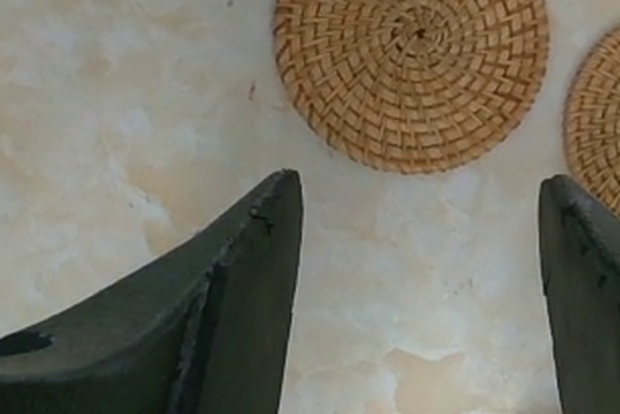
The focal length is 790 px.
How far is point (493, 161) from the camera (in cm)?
31.8
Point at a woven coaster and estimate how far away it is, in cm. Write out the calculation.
Location: (412, 23)
Endpoints: (274, 34), (548, 34)
Size in pixels = 548 - 274 = 274 px
Physical size ≈ 10.8 cm
Depth = focal length · physical size / size in pixels = 790 · 10.8 / 274 = 31.1 cm
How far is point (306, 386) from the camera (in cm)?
30.5
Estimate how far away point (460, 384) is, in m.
0.315
